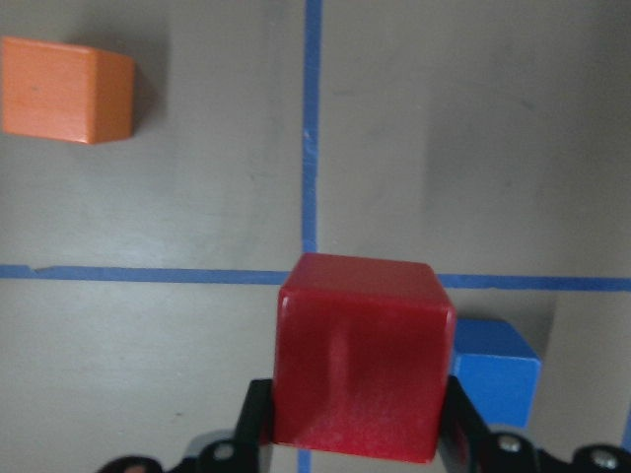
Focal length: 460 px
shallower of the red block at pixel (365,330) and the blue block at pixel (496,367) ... red block
